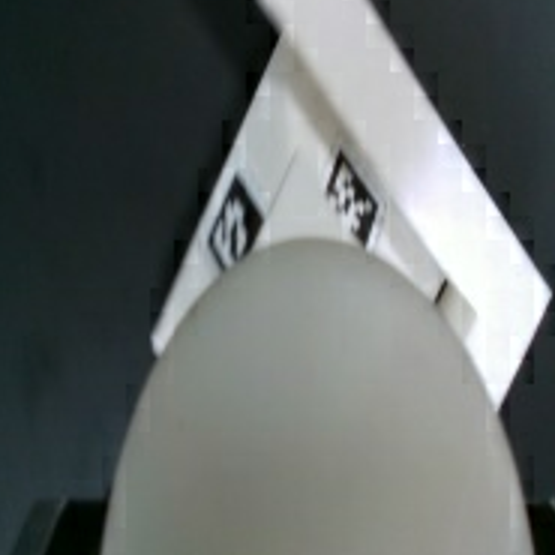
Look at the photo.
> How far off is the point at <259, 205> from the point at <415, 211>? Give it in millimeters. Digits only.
56
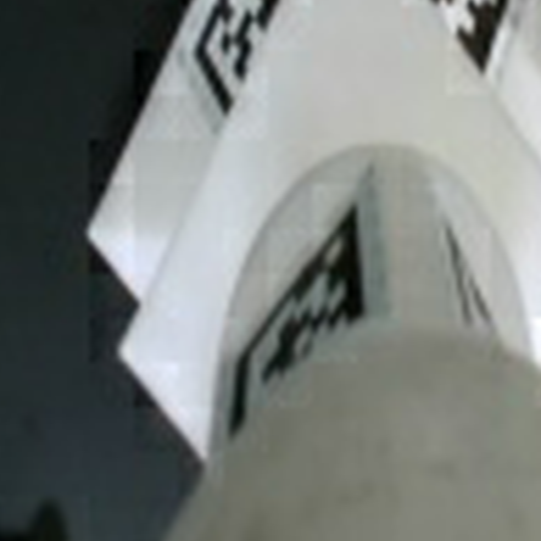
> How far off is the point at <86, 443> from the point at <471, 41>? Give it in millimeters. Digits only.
102
